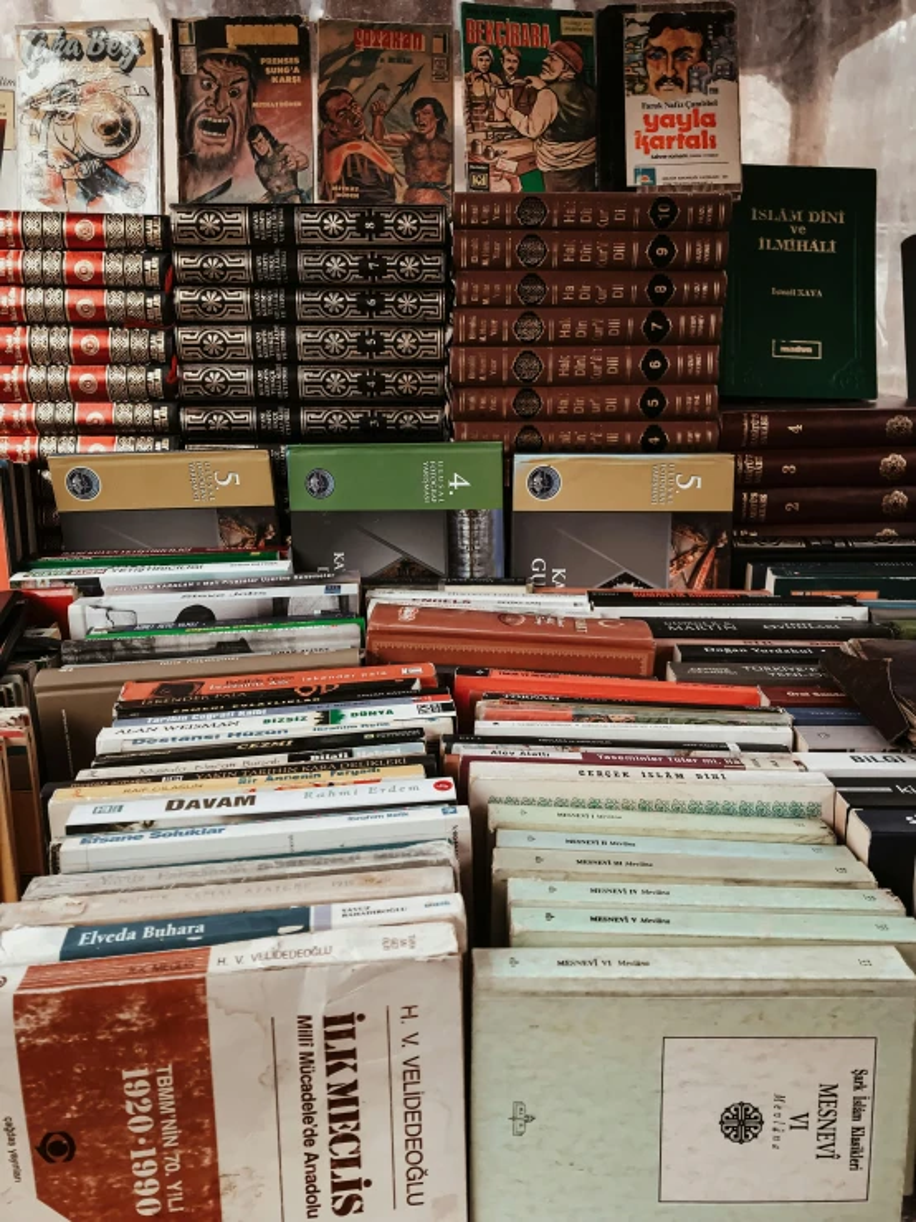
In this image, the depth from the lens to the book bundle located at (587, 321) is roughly 1311 mm.
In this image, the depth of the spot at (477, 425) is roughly 1320 mm.
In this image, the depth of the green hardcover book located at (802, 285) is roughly 1453 mm.
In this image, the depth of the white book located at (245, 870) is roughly 843 mm.
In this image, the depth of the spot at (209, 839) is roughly 862 mm.
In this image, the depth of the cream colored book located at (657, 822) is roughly 887 mm.
